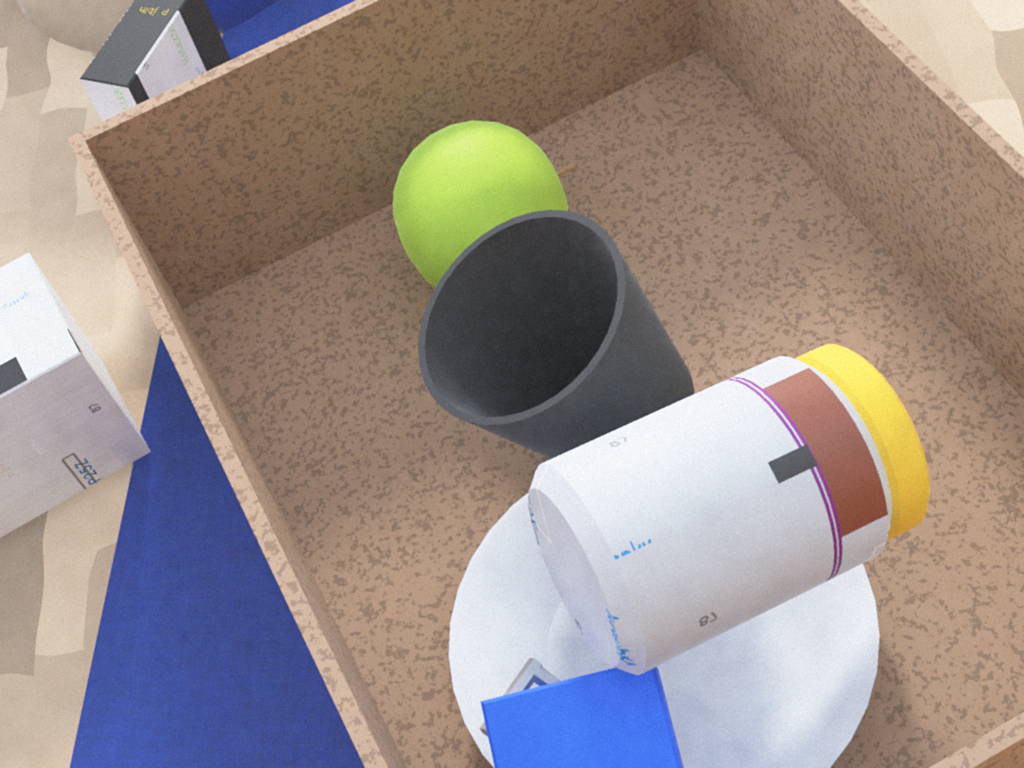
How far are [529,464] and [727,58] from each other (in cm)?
23.5

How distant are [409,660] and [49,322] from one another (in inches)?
8.04

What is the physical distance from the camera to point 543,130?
740mm

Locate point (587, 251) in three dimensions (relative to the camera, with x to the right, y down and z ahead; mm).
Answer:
(28, -50, 563)

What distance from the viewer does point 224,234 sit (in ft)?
2.273

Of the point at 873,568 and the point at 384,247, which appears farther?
the point at 384,247

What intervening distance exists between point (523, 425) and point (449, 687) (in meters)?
0.123

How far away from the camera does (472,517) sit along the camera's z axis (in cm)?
62.5

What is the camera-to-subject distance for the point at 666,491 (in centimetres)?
46.4

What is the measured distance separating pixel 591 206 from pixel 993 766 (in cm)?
35.5

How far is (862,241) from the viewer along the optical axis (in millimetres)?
671

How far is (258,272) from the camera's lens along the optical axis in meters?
0.719

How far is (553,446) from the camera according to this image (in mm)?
548

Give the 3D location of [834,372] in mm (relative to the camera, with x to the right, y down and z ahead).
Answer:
(106, -4, 493)

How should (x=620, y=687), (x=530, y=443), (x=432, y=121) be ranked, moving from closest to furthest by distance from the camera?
(x=620, y=687) → (x=530, y=443) → (x=432, y=121)

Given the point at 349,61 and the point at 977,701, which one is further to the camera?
the point at 349,61

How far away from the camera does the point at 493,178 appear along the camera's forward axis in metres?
0.625
